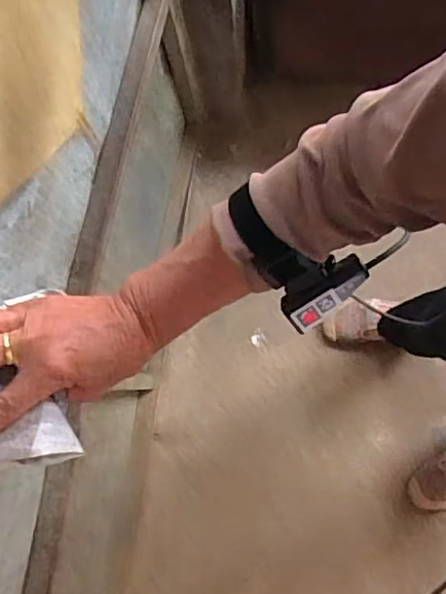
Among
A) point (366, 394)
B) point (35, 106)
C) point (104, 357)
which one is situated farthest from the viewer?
point (366, 394)

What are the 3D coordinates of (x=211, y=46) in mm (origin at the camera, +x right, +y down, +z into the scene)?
(-21, -480, 1090)

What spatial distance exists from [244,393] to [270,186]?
0.932 meters

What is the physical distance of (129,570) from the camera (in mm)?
1172

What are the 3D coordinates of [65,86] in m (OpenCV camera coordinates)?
(-0.177, -0.240, 0.665)

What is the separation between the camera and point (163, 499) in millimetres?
1205

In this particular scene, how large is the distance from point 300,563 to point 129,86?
958mm

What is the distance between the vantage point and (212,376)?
4.183ft

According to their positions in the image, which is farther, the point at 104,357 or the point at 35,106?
the point at 35,106

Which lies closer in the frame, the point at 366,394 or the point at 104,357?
the point at 104,357

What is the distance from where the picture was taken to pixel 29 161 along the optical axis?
0.619 metres

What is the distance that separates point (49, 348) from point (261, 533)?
3.066ft

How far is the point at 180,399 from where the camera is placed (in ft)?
4.113

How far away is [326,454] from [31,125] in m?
0.905

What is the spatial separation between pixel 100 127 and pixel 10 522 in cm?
48.9

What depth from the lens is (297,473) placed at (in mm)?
1240

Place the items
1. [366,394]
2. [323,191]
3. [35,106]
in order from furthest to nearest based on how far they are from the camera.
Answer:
[366,394]
[35,106]
[323,191]

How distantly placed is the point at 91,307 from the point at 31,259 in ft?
0.793

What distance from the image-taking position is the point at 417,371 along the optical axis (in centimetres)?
125.4

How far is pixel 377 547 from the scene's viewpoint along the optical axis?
1.216 metres

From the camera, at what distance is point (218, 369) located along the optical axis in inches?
50.39

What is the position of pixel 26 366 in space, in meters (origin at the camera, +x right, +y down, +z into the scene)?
(-0.130, 0.044, 0.413)
